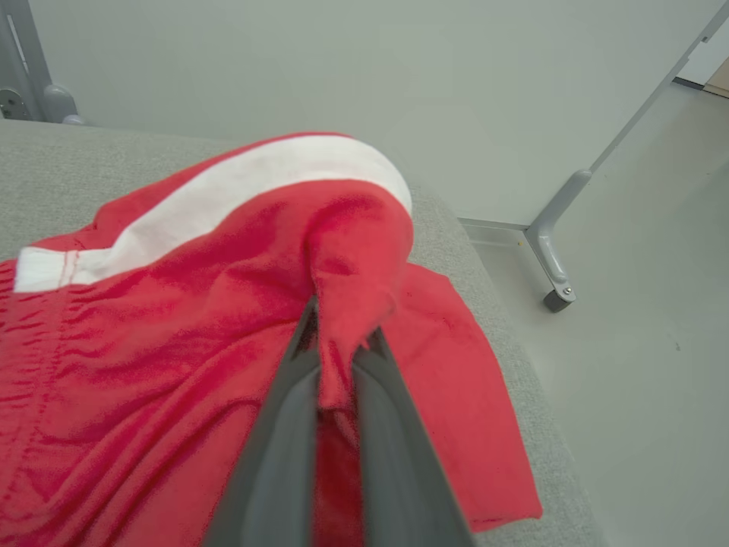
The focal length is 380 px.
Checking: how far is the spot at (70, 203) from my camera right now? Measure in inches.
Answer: 8.7 inches
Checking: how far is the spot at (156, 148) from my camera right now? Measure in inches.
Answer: 11.1 inches
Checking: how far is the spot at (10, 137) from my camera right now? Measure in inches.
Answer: 9.7 inches
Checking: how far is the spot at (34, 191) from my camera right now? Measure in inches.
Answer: 8.6 inches
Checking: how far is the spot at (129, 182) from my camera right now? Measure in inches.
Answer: 9.7 inches
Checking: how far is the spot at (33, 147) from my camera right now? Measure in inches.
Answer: 9.6 inches
